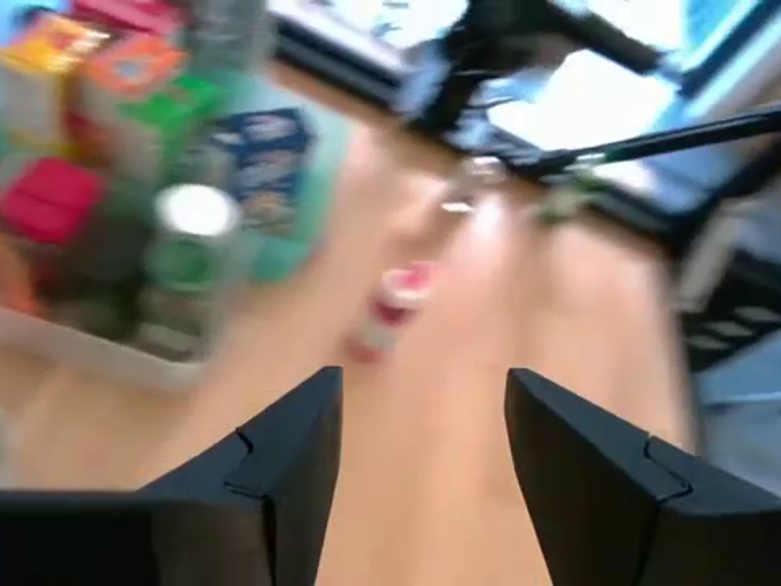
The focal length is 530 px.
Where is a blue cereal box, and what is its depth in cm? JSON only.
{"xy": [256, 147], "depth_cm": 38.5}
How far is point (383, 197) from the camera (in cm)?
58.8
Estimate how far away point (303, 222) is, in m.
0.477
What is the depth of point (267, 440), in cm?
7.2
